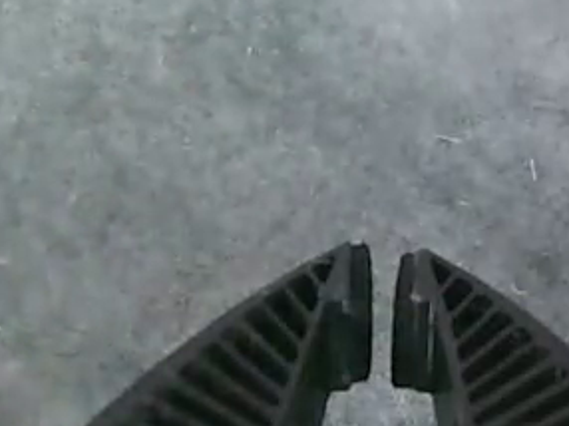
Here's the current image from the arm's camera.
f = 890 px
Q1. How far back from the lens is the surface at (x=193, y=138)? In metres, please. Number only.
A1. 0.180

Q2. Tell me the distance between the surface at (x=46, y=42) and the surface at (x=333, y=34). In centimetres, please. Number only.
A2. 5.7

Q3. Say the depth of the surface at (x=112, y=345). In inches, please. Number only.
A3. 7.0

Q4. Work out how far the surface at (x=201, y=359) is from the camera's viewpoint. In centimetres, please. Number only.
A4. 10.7

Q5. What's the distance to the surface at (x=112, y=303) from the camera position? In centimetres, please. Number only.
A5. 17.8

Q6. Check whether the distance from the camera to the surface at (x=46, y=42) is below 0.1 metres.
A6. no

